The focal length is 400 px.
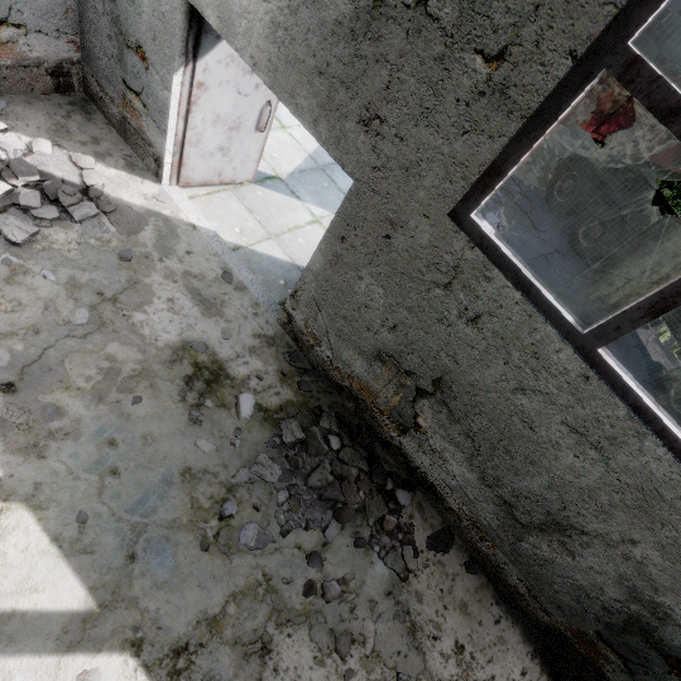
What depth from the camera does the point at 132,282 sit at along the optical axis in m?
4.56

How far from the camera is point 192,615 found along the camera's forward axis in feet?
10.7

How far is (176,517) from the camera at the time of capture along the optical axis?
3.57 metres

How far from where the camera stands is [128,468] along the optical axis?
3.61 m

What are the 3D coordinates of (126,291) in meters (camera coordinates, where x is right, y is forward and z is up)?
(-2.35, 4.49, 0.53)

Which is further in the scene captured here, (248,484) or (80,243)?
(80,243)

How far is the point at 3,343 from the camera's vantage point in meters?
3.71

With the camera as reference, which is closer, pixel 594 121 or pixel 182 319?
pixel 182 319

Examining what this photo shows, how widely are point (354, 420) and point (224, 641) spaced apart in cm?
250

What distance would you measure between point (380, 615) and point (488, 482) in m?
1.69

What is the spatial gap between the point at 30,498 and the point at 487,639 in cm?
460

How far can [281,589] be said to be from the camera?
3.63 meters

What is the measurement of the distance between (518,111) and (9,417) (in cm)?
447

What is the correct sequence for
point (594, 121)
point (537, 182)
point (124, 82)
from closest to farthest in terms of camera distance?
point (124, 82) → point (594, 121) → point (537, 182)

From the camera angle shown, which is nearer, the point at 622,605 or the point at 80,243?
the point at 622,605

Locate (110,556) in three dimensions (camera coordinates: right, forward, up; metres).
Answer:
(-1.87, 3.23, -1.76)

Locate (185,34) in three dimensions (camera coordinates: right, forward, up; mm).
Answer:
(-1537, 4127, 3013)

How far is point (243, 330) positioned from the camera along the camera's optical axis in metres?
4.87

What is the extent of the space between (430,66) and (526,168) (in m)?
10.4

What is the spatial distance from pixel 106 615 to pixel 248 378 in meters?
2.40

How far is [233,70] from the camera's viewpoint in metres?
4.65

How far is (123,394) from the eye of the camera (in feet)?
12.8

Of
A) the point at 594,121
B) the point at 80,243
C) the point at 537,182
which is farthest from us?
the point at 537,182
